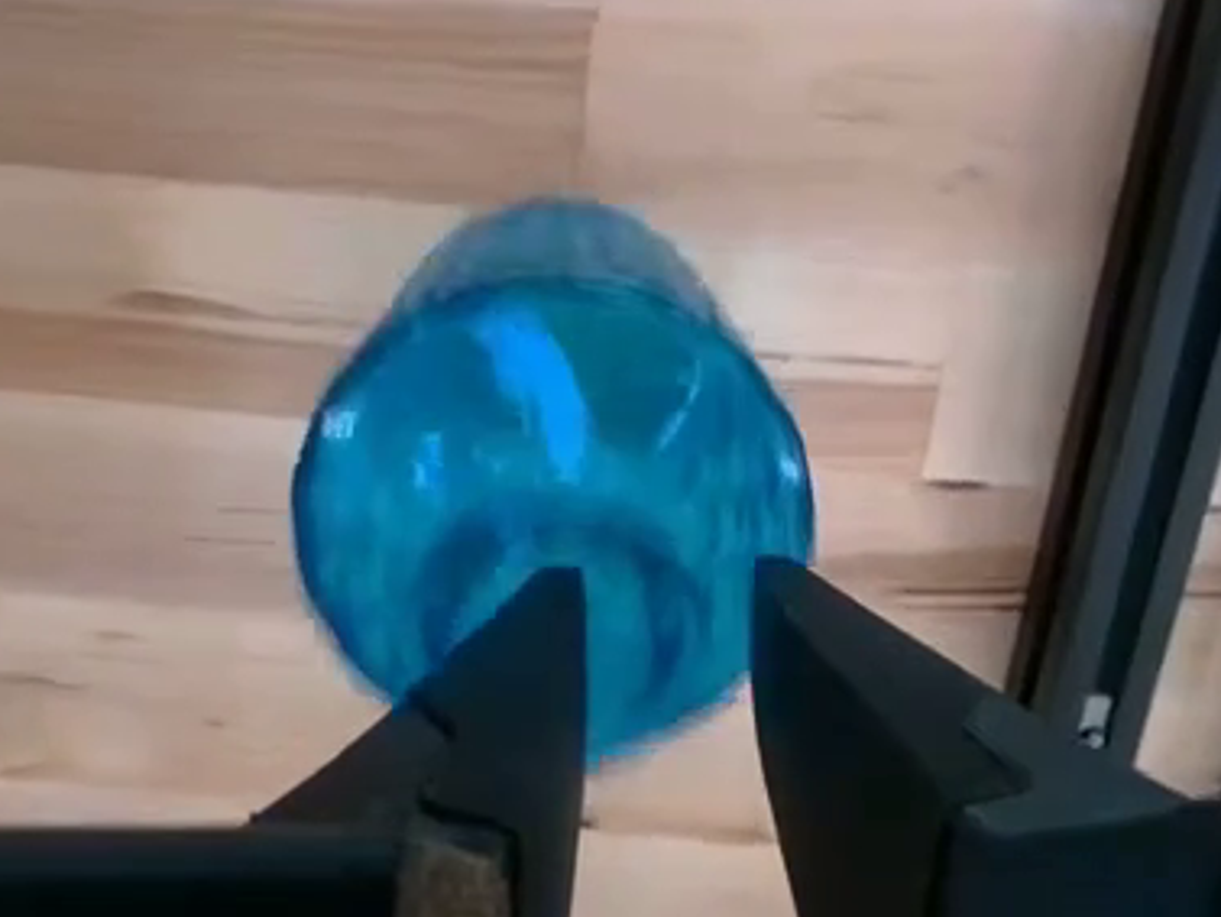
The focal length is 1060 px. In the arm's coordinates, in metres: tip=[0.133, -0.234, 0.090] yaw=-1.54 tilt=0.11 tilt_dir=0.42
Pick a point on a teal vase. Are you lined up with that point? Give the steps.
Teal vase: pixel (548, 474)
Spot straight below the gripper: (670, 606)
Error right in the image ~ -0.013 m
Error up in the image ~ 0.013 m
Image right, in the arm's axes = (cos(yaw), sin(yaw)) = (cos(-1.54), sin(-1.54)) = (0.031, -1.000)
Image up, in the arm's axes = (-sin(yaw), cos(yaw)) = (1.000, 0.031)
Move = error right * image right + error up * image up = -0.013 * (0.031, -1.000) + 0.013 * (1.000, 0.031) = (0.013, 0.013) m
Target = tip + move = (0.133, -0.234) + (0.013, 0.013) = (0.146, -0.221) m
Length of the move = sqrt(0.013**2 + 0.013**2) = 0.018 m
Lined up (within 0.02 m)? 0.018 < 0.02, so yes
